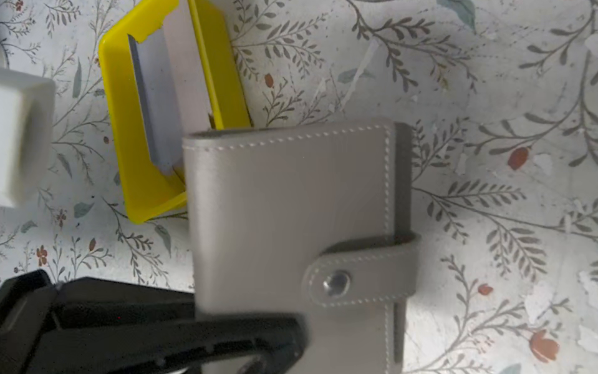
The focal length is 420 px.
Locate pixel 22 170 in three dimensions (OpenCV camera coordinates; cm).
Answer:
(-6.9, -0.4, 11.3)

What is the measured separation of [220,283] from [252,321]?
1.7cm

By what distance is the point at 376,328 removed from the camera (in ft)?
0.536

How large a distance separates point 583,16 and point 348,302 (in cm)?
15.6

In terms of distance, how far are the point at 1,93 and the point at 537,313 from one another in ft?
0.680

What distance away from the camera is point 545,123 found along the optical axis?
0.595 ft

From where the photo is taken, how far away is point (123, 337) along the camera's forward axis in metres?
0.133

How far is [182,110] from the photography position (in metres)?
0.256

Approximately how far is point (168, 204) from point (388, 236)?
15.8 centimetres

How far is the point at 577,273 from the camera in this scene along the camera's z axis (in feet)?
0.567

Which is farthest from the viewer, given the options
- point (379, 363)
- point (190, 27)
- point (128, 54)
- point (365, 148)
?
point (128, 54)

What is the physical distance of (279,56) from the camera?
0.887 feet

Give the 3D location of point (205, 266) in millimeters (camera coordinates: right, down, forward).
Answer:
(-29, 24, 139)

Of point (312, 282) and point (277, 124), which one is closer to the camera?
point (312, 282)

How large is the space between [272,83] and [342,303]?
0.163 meters

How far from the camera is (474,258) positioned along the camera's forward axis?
0.649 feet

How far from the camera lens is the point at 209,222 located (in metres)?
0.135

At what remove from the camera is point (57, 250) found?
1.343ft

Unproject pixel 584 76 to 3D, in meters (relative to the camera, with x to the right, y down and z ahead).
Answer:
(0.127, -0.046, 0.173)

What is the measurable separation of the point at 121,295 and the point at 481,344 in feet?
0.520

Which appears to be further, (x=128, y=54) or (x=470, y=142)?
(x=128, y=54)

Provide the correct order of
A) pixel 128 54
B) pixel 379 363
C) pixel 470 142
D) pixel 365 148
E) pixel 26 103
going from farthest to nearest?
pixel 128 54 > pixel 470 142 > pixel 379 363 > pixel 365 148 > pixel 26 103

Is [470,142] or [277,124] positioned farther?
[277,124]
